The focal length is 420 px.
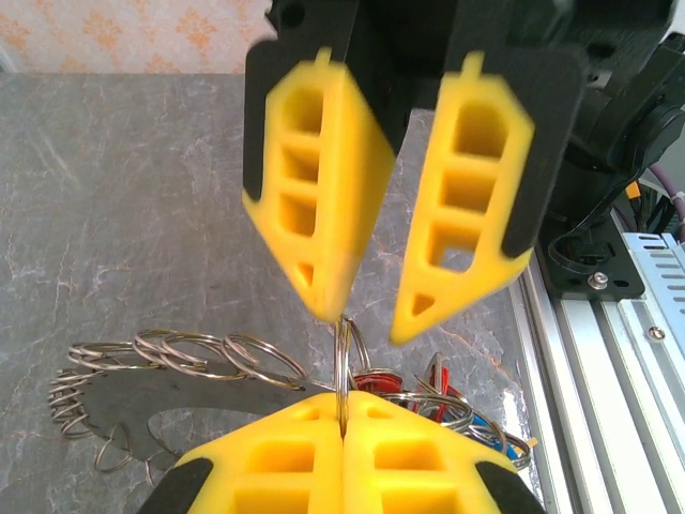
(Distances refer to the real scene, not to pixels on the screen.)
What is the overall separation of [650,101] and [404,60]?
224mm

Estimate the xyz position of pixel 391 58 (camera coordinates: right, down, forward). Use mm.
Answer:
(15, -55, 116)

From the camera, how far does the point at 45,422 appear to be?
0.27 metres

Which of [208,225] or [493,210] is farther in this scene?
[208,225]

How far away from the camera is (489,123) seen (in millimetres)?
84

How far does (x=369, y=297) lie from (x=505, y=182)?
0.817 feet

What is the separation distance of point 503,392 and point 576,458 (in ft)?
0.17

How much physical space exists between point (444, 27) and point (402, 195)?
0.30 m

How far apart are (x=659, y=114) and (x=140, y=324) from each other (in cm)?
38.4

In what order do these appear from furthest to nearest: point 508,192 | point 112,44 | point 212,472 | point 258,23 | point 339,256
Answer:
point 112,44, point 258,23, point 339,256, point 508,192, point 212,472

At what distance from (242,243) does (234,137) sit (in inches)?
6.50

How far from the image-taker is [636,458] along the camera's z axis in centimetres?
24.8

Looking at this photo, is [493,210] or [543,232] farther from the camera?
[543,232]

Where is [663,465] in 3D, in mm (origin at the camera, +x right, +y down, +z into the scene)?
(191, 122, 245)

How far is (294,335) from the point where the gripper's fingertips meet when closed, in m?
0.22

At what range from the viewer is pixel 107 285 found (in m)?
0.34

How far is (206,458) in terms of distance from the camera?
0.214 ft

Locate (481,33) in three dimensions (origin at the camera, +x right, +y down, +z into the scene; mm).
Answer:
(27, -42, 79)

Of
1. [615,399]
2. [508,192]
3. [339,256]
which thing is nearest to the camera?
[508,192]

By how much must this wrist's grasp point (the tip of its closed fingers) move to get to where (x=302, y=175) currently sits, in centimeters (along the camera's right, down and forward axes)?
(-1.0, -5.5, 1.2)

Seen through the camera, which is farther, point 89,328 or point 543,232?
point 543,232

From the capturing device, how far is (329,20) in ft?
0.30

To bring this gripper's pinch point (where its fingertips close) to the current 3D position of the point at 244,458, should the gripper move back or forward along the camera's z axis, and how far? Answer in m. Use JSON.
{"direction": "back", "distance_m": 0.027}

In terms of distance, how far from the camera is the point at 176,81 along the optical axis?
1.847 ft

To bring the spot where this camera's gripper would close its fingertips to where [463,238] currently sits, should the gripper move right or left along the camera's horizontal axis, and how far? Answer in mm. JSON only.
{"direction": "right", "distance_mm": 26}

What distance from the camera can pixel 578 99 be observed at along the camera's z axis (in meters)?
0.07

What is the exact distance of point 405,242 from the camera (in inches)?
14.28
